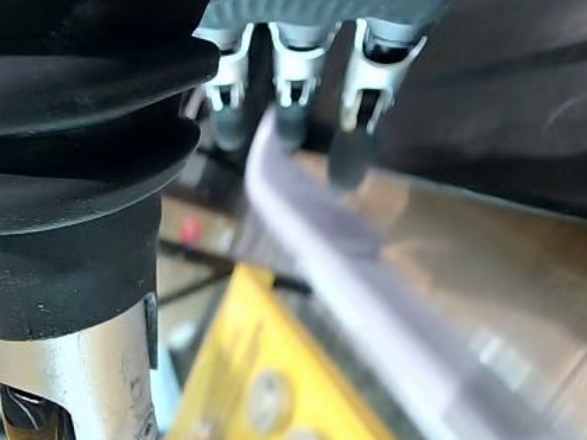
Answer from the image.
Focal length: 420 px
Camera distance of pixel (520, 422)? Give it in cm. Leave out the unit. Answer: 13.8
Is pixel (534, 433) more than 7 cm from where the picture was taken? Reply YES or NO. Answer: YES.
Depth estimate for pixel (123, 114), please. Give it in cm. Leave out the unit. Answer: 5.8
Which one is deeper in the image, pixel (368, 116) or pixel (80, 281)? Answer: pixel (368, 116)
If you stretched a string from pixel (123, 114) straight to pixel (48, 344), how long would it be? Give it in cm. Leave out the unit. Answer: 4.4
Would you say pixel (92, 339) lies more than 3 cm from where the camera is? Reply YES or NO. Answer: YES.
